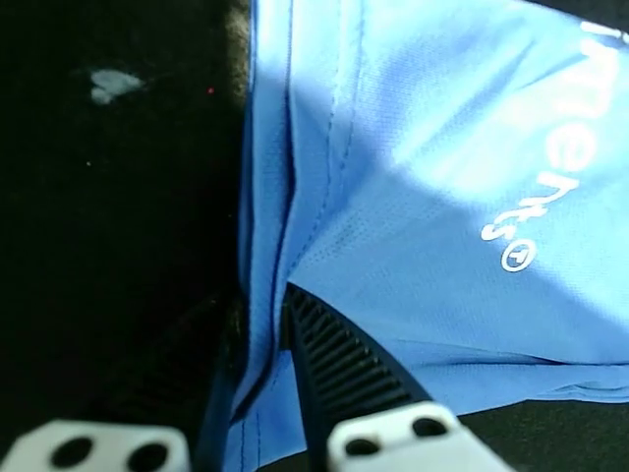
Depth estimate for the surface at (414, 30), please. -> 4.4 inches
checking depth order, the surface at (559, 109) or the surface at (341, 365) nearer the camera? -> the surface at (341, 365)
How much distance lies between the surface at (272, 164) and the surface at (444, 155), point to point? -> 2.0 inches
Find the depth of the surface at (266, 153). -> 4.6 inches
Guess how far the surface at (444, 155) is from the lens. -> 5.1 inches
